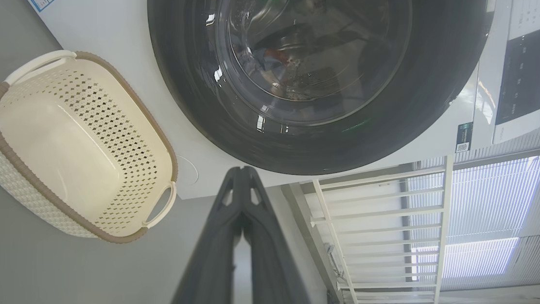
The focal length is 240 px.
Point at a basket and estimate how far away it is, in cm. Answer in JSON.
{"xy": [70, 145], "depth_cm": 44.4}
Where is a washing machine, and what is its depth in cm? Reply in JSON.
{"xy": [312, 69], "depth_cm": 42.7}
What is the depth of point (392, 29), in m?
0.344
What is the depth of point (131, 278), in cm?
48.2
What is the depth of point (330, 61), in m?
0.411
